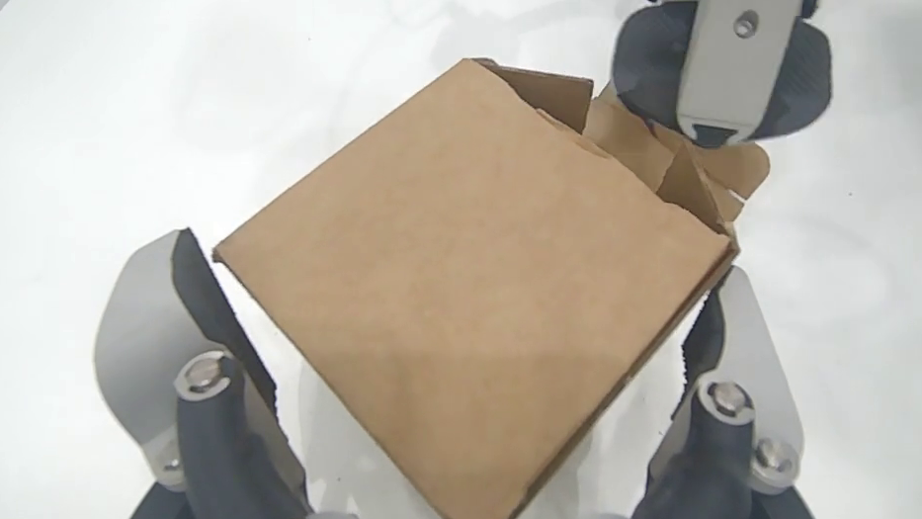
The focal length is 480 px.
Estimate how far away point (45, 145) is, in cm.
22.0
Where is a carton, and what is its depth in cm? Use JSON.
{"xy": [473, 279], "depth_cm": 9.7}
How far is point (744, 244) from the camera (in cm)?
18.9
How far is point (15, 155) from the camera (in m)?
0.217
